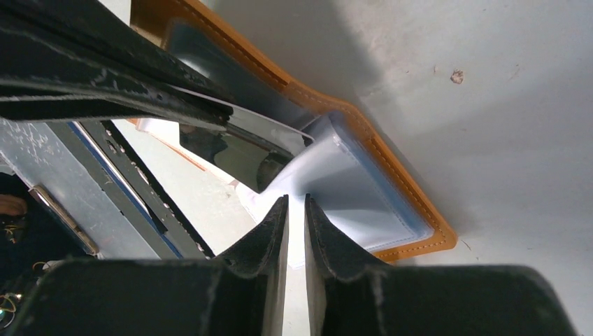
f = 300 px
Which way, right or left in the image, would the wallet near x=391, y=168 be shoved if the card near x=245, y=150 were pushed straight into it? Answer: right
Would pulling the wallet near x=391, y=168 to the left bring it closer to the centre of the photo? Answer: yes
